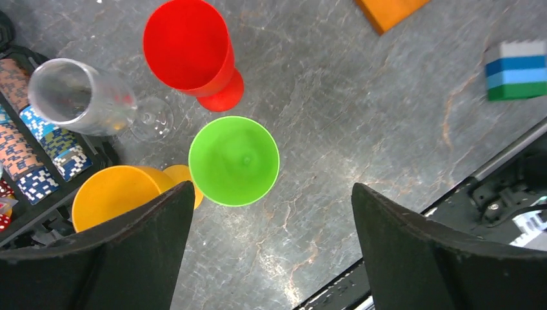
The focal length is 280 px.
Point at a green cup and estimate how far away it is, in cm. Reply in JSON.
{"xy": [234, 152], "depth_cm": 34.6}
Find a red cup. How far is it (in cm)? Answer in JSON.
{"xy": [188, 50], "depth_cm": 31.4}
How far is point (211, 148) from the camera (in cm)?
29.5
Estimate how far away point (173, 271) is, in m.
0.118
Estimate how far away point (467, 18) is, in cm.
42.6
